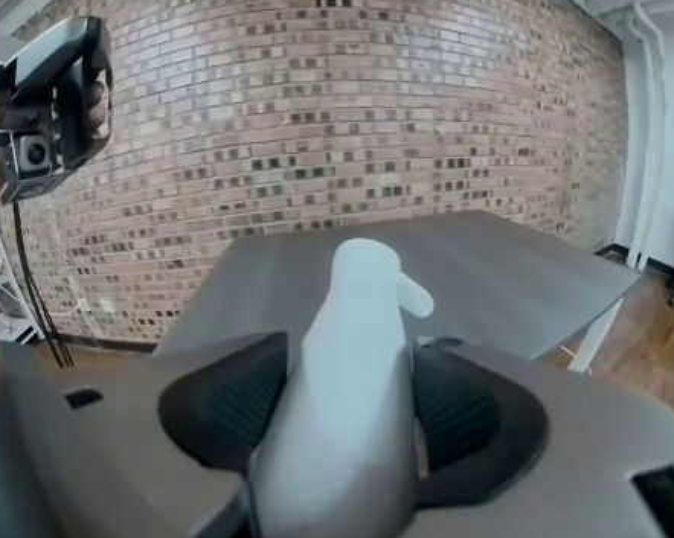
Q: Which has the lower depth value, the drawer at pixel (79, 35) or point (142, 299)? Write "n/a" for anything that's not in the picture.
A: n/a
Q: The table at pixel (502, 262) is how far from the camera (mm)? A rough figure will do. Write "n/a" for anything that's not in the picture.
A: approx. 574mm
